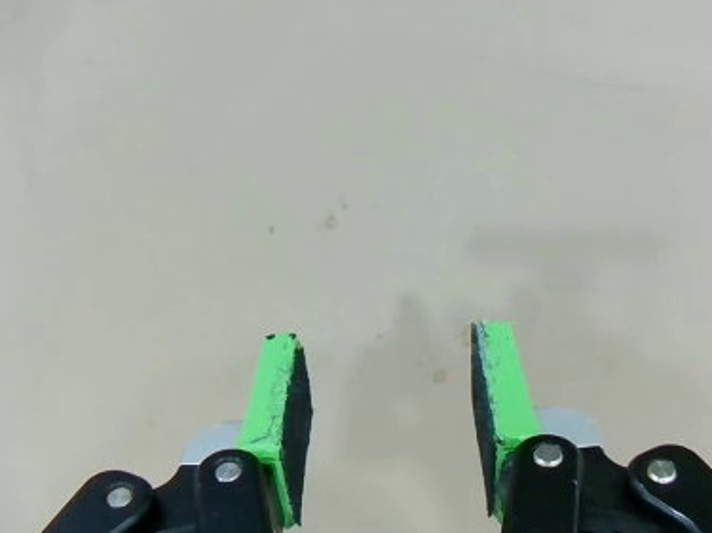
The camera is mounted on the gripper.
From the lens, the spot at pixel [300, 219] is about 29.9cm away.
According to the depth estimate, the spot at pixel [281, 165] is 30.1cm from the camera.
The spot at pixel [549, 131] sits 28.1cm from the camera.
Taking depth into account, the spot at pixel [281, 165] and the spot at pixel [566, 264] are 13.1cm apart.
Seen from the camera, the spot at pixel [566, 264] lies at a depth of 28.0cm.
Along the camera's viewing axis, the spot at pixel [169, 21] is 31.0cm out.
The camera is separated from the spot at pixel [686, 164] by 27.0cm.
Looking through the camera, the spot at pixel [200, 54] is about 30.7cm away.
